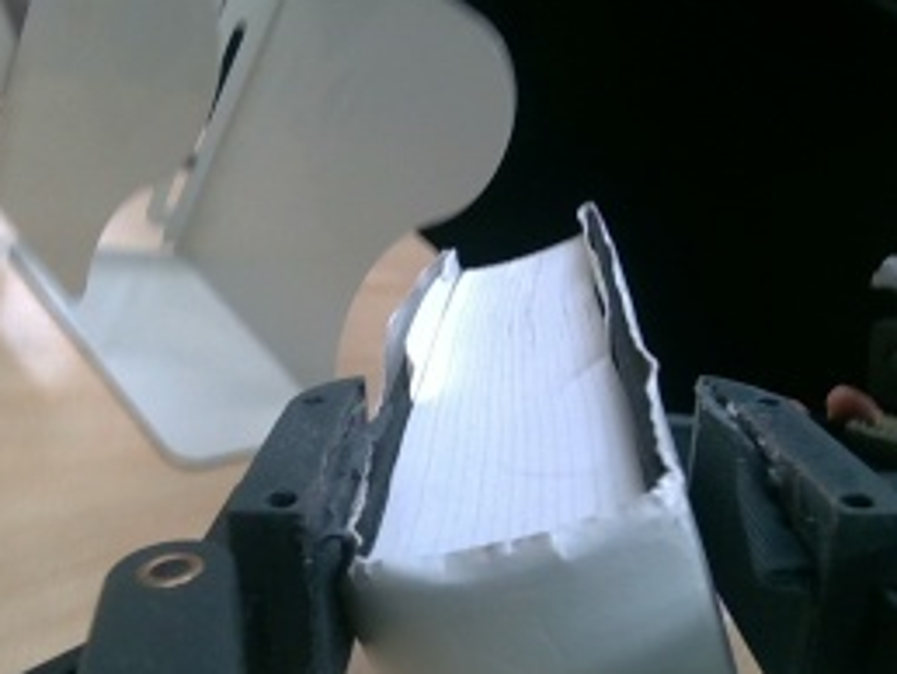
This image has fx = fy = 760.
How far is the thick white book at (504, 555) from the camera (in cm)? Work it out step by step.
True span ≈ 3.6 cm
Edge pixels: (351, 599), (685, 505)
Apparent span = sqrt((685 - 351)^2 + (599 - 505)^2) = 347 px
Depth = focal length * true span / apparent span = 760 * 3.6 / 347 = 7.9 cm
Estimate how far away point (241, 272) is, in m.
0.35
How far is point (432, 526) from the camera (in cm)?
8.8
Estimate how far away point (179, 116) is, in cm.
23.2
